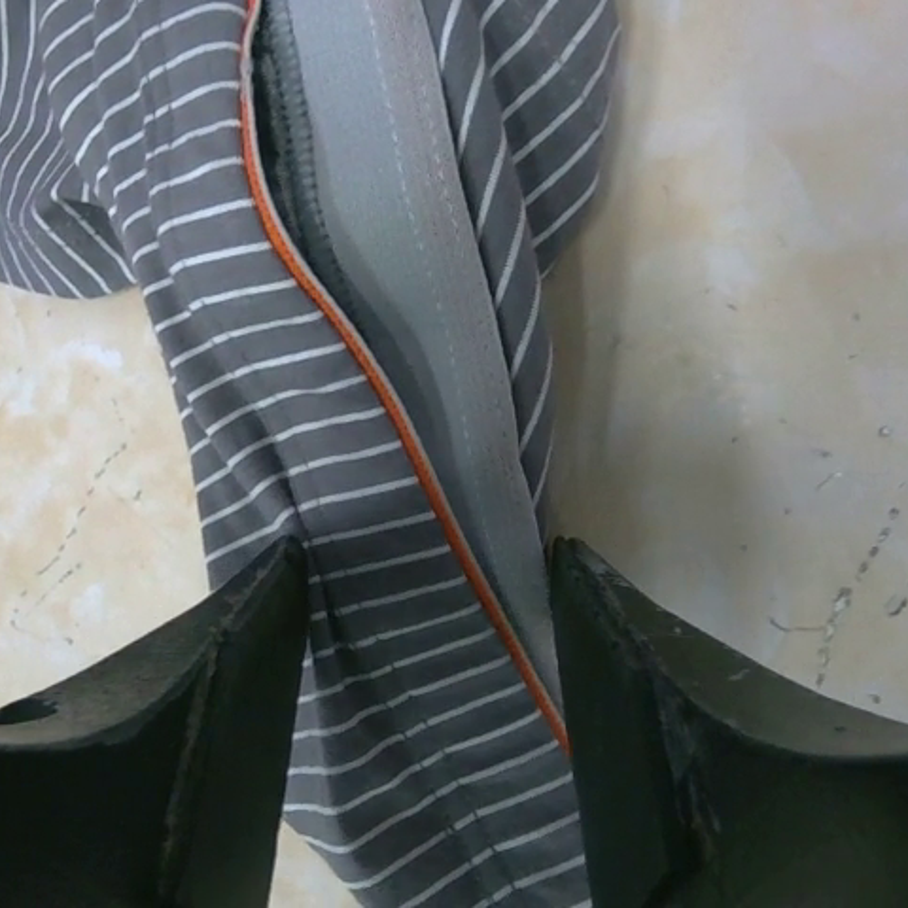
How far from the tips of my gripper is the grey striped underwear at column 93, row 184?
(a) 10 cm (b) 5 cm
(a)
